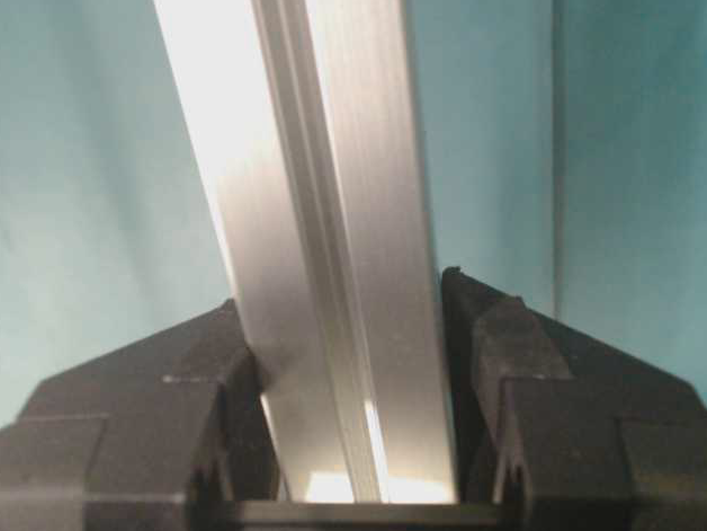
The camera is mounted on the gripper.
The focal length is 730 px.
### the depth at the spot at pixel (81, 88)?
approx. 14.5 in

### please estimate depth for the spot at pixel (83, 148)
approx. 15.1 in

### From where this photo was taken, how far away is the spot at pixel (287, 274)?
approx. 4.3 in

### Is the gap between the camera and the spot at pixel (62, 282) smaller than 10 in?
no

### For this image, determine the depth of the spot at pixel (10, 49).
approx. 14.2 in

